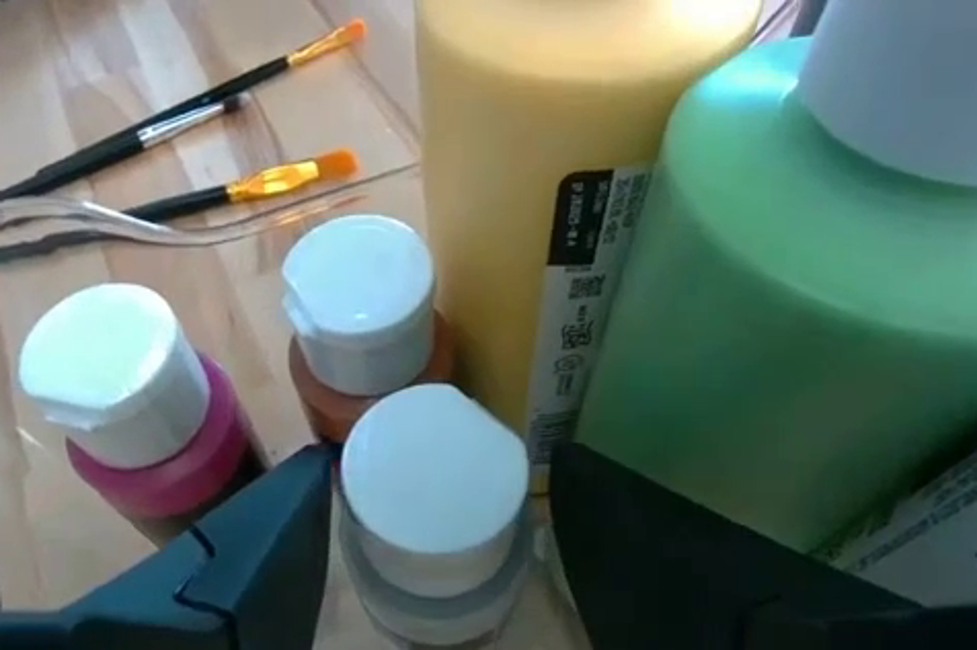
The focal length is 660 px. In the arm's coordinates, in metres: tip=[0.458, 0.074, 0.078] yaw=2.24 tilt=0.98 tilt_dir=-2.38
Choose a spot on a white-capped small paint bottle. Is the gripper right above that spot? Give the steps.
White-capped small paint bottle: at (434, 460)
Where the gripper would land: (458, 477)
Offset right in the picture ~ -0.002 m
Offset up in the picture ~ -0.003 m
Picture right, in the arm's axes = (cos(yaw), sin(yaw)) = (cos(2.24), sin(2.24)) = (-0.620, 0.784)
Picture up, in the arm's axes = (-sin(yaw), cos(yaw)) = (-0.784, -0.620)
Move = offset right * picture right + offset up * picture up = -0.002 * (-0.620, 0.784) + (-0.003) * (-0.784, -0.620) = (0.004, 0.000) m
Target = tip + move = (0.458, 0.074) + (0.004, 0.000) = (0.462, 0.074) m
Distance to move = sqrt(0.004**2 + 0.000**2) = 0.004 m
Lined up (within 0.02 m)? 0.004 < 0.02, so yes
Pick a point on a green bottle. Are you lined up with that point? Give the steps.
Green bottle: at (832, 325)
Where the gripper would land: (458, 477)
Offset right in the picture ~ 0.041 m
Offset up in the picture ~ -0.007 m (measured parallel to the ground, though from here the point appears above the landing spot)
Picture right, in the arm's axes = (cos(yaw), sin(yaw)) = (cos(2.24), sin(2.24)) = (-0.620, 0.784)
Picture up, in the arm's axes = (-sin(yaw), cos(yaw)) = (-0.784, -0.620)
Move = offset right * picture right + offset up * picture up = 0.041 * (-0.620, 0.784) + (-0.007) * (-0.784, -0.620) = (-0.020, 0.036) m
Target = tip + move = (0.458, 0.074) + (-0.020, 0.036) = (0.438, 0.110) m
Distance to move = sqrt((-0.020)**2 + 0.036**2) = 0.041 m
Lined up (within 0.02 m)? 0.041 >= 0.02, so no
